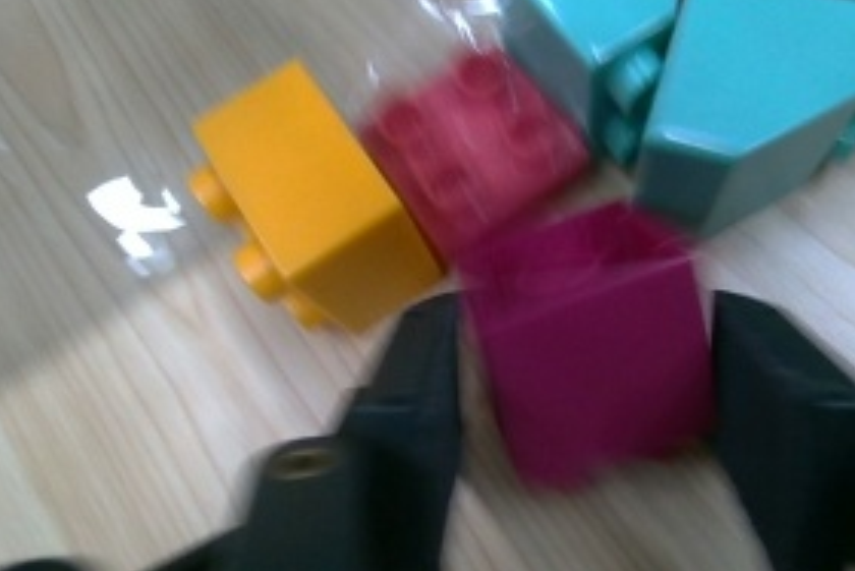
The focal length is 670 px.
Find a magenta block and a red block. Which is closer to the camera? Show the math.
Magenta block: at (584, 309), depth ≈ 8.3 cm
Red block: at (471, 145), depth ≈ 11.7 cm
Comparison: 8.3 < 11.7
Answer: magenta block
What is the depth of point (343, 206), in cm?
9.3
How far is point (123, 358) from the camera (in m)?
0.121
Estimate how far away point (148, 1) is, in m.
0.146
